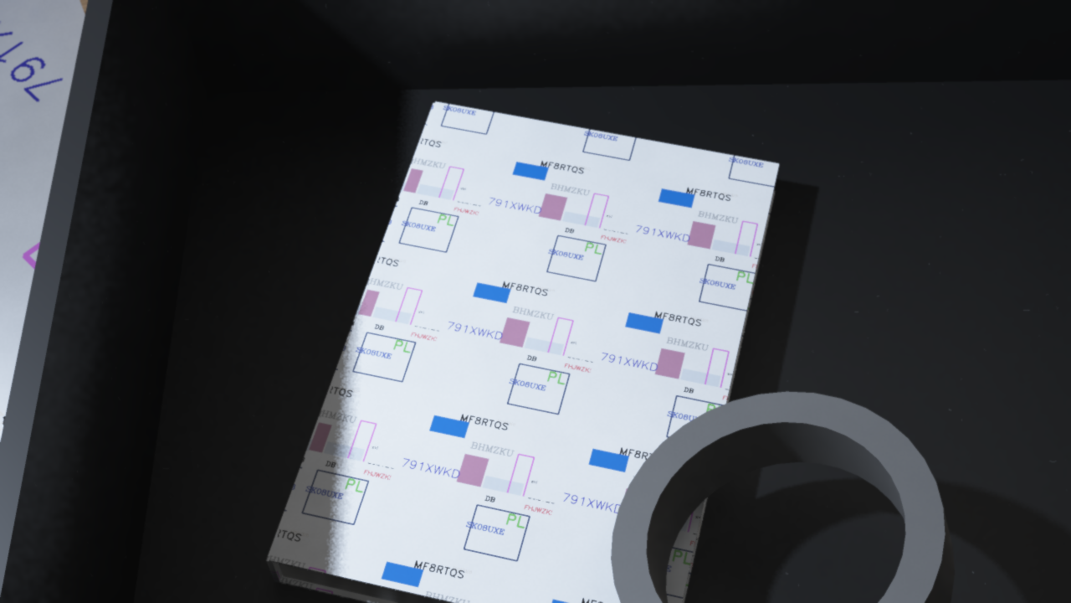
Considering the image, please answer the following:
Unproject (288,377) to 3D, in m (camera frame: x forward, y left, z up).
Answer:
(0.592, 0.086, -0.026)

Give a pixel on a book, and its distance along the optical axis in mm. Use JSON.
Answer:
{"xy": [524, 363], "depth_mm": 571}

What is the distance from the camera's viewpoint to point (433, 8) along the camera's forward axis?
62.1cm

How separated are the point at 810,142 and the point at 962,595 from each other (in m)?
0.185

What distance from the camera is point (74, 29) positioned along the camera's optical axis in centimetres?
68.6

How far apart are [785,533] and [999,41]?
21.0cm

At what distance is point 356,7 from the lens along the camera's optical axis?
0.621 m

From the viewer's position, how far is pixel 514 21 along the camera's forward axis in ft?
2.054

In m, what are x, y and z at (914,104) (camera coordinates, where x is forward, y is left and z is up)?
(0.648, -0.144, 0.075)

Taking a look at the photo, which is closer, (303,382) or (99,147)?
(99,147)

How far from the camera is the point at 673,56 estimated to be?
642 millimetres

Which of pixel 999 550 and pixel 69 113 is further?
pixel 999 550

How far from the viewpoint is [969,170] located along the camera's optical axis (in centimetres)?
63.0

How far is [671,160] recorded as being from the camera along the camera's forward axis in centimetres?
61.5

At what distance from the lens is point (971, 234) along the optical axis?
2.017 ft

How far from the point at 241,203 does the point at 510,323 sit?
0.122 metres

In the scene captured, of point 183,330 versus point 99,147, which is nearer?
point 99,147
